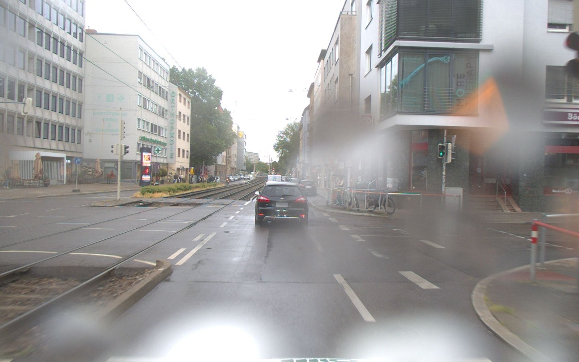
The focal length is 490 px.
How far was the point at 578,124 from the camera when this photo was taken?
76.2ft

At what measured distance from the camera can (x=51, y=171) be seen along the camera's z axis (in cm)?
5457

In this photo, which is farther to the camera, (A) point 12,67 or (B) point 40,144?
(B) point 40,144

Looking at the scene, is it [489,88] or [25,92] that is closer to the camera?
[489,88]

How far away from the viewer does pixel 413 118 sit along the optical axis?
73.1 feet

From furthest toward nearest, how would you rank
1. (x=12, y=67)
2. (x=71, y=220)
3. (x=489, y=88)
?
1. (x=12, y=67)
2. (x=489, y=88)
3. (x=71, y=220)

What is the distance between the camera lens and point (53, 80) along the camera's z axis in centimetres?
5790

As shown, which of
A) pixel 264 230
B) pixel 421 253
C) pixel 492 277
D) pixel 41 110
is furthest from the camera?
pixel 41 110

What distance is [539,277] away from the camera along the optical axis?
25.9 ft

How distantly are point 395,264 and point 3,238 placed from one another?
947 cm

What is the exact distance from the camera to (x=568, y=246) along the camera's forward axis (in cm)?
1208

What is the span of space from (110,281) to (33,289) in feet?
3.72

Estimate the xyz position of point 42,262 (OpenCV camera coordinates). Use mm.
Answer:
(-4636, 1479, 8964)

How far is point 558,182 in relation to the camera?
23.8 meters

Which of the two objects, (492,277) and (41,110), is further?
(41,110)

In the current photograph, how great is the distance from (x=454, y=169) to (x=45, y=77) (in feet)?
164

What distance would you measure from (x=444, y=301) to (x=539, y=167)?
19.7 meters

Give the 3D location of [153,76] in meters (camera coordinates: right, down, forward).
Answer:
(-22.07, -15.16, 76.21)

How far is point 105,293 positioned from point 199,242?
495 cm

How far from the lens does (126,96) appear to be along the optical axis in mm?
67899

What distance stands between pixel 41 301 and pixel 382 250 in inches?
277

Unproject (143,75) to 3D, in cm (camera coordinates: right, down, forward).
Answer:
(-2187, -1415, 7055)

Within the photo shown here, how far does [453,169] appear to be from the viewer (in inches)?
913
